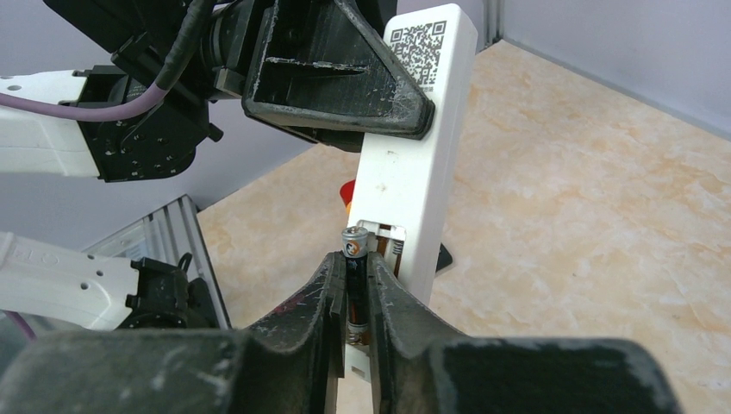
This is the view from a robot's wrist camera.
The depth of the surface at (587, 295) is 17 inches.
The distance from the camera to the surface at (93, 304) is 14 inches.
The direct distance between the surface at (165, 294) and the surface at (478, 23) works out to 31 inches.
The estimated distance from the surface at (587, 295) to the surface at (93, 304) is 21 inches.
